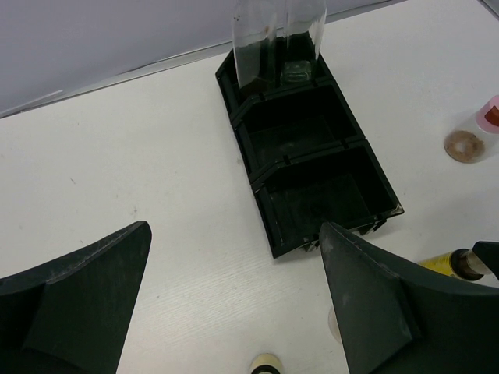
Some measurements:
Give the lateral move that would center the gripper on the black tray at column 338, row 185.
Answer: 0.15 meters to the right
Test item: indicate whether the bottle at column 255, row 15 is located left or right of the gripper.
Answer: Right
Estimate how far from the lens the black tray at column 338, row 185 is.
Answer: 0.49 meters
Tell me how far into the scene the bottle at column 255, row 15 sits, measured from the camera.
Answer: 0.39 meters
